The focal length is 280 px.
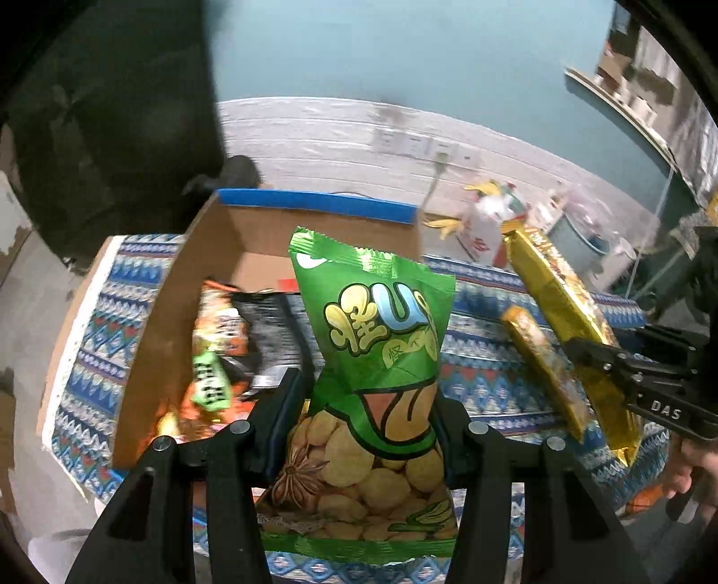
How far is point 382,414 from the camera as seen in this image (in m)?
0.079

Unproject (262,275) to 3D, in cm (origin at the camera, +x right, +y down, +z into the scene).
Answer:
(-12.2, -3.6, 33.9)

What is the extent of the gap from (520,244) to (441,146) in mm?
709

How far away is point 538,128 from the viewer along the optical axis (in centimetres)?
58.3

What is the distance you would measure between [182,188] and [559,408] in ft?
3.131

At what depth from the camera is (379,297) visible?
0.092m

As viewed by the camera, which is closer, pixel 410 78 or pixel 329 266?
pixel 329 266

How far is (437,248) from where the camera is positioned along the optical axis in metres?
0.913

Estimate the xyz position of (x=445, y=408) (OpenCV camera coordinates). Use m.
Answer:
(0.031, 0.037, 0.089)

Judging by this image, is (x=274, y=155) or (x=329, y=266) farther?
(x=274, y=155)

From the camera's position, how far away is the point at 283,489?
7.0cm

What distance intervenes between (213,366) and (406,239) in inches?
9.35

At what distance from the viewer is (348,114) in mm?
662

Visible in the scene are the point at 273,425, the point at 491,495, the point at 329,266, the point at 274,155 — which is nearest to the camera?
the point at 491,495

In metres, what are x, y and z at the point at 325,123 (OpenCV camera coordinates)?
(-0.095, -0.533, 0.693)

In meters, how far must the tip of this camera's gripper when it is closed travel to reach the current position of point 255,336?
0.104

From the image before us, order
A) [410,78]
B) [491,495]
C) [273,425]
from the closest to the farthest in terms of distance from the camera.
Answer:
[491,495] < [273,425] < [410,78]

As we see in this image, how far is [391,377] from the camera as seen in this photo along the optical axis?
8.4cm

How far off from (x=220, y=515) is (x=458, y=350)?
30.4 cm

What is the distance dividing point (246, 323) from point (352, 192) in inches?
32.11

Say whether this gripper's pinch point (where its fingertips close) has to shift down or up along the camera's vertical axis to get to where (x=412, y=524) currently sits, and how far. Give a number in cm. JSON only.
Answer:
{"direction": "down", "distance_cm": 3.6}

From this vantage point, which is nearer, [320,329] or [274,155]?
[320,329]

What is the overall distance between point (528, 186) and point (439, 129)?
1.255 ft

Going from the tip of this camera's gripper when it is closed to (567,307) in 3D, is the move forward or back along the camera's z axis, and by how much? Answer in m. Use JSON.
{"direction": "forward", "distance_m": 0.021}

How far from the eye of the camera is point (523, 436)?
267 mm

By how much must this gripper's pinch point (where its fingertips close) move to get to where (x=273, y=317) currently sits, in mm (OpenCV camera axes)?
(-64, -23, 74)

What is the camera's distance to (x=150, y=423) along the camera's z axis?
179mm
